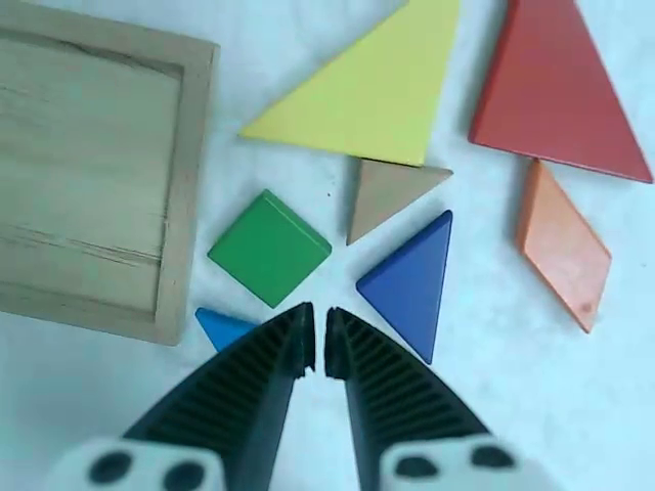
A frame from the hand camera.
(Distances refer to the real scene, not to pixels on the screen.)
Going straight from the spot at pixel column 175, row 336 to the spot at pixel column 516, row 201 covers 0.153 m.
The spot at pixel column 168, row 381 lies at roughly 0.216 m from the camera.
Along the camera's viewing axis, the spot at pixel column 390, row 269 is 0.185 m out.
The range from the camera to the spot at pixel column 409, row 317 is 0.192 m.
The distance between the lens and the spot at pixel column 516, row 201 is 0.179 m.
